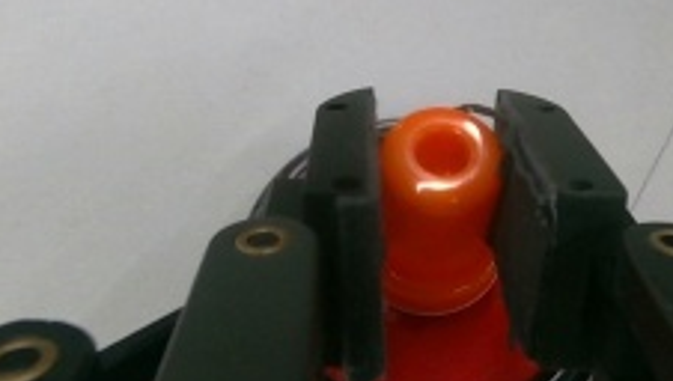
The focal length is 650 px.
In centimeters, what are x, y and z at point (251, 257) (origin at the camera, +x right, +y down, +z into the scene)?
(-0.9, 0.7, 7.2)

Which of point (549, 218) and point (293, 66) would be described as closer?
point (549, 218)

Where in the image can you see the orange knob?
[439, 171]

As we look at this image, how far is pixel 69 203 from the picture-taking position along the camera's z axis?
13.9 cm

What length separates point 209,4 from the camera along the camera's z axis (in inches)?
6.75

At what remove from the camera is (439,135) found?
3.86 inches

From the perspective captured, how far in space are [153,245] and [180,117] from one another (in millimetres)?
33

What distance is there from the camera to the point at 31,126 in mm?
149

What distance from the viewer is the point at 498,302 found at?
10.7 centimetres

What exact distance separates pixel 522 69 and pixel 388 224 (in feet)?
0.266

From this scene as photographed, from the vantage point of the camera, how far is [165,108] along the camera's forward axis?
153mm

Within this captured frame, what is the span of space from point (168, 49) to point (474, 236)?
98 mm

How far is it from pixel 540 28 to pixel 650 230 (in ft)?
0.358

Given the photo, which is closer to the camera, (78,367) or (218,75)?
(78,367)

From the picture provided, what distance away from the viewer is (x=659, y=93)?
158 mm

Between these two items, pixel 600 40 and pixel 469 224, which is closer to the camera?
pixel 469 224

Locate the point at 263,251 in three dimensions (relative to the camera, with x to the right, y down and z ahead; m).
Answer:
(-0.008, 0.007, 0.073)

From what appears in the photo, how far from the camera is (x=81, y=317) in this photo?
0.411 feet
